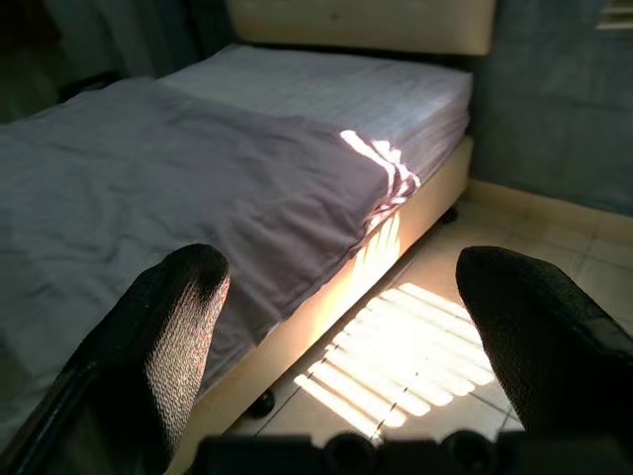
[request] Say the depth of pixel [340, 211]. I need it in millimetres. Return JSON.
[reply] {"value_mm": 668}
[request] Between pixel [356, 340] and pixel [32, 296], which is nearer the lens? Return JSON.
[reply] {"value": "pixel [32, 296]"}
[request] Find the distance between pixel [24, 216] and pixel [107, 288]. I need it in millimetres. Return JSON.
[reply] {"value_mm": 358}
[request] Depth of pixel [107, 288] from the viewer, in millimetres? Return JSON.
[reply] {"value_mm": 543}
[request] camera to pixel [16, 326] distance pls
I need it in millimetres. Return JSON.
[reply] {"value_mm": 515}
[request] In the actual world, pixel [32, 296] is how far from pixel [340, 211], in millimetres? Return JSON.
[reply] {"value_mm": 461}
